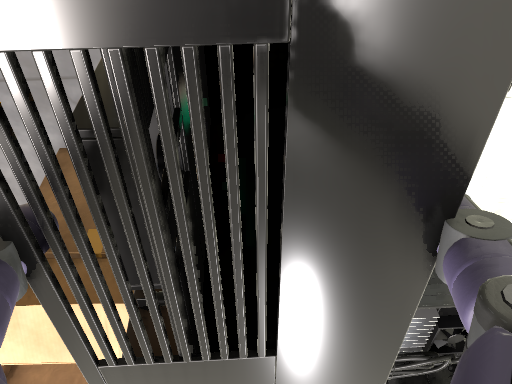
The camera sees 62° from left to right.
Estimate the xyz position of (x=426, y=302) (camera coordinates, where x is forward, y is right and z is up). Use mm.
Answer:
(472, 191, -124)

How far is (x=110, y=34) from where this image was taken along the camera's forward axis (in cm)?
7.8

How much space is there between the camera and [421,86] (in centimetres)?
8.8

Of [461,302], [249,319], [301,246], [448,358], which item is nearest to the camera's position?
[461,302]

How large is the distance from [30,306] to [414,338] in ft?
2.166

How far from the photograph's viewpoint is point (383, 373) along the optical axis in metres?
0.174

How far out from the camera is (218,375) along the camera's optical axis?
16.7cm

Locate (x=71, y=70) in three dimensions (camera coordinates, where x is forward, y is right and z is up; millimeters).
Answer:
(1170, -511, 337)

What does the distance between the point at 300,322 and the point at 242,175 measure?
6.70 inches

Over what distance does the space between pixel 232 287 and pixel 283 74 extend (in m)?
0.190

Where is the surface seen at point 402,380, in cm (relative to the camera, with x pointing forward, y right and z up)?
(62.6, 21.7, -27.9)

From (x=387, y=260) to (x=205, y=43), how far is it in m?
0.083

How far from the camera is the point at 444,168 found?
0.339 ft

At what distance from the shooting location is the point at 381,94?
89 mm

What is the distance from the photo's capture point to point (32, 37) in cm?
7.7

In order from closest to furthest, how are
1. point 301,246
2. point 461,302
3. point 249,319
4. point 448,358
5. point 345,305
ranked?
point 461,302
point 301,246
point 345,305
point 249,319
point 448,358

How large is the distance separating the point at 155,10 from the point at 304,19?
0.027 meters

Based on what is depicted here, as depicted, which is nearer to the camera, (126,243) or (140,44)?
(140,44)

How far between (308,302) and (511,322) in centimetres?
6.8

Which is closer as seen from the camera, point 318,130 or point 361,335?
point 318,130

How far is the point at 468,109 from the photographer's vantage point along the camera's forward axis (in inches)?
3.65

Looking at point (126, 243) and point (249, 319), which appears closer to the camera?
point (126, 243)

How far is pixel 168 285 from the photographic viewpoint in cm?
12.7
